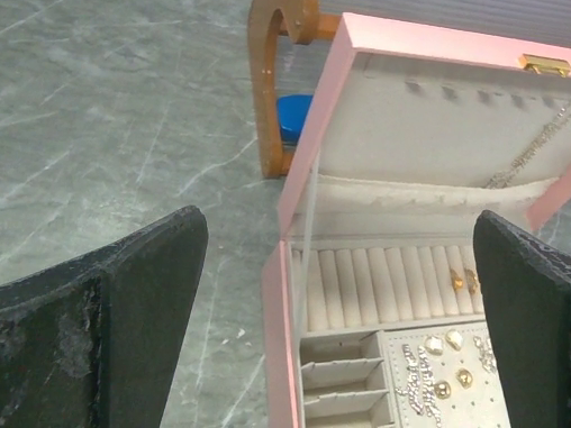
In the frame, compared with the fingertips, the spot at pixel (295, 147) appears higher.
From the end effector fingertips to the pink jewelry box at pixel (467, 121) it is 19.1 centimetres.
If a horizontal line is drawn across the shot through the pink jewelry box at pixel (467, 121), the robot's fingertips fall below it.
